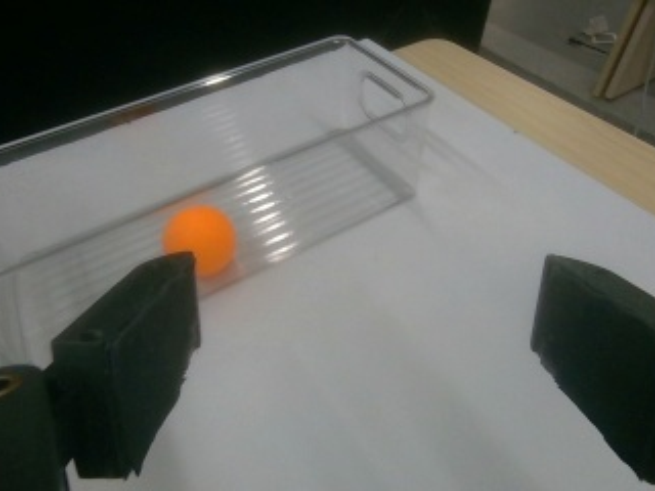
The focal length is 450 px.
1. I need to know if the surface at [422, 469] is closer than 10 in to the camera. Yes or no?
yes
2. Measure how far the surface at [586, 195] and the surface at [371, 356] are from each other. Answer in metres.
0.188 m
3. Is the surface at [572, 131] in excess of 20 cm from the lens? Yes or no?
yes
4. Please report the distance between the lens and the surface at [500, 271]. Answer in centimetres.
25.7 cm
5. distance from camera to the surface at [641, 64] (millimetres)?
1486 mm
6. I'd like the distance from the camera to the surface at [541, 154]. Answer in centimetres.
32.5 cm
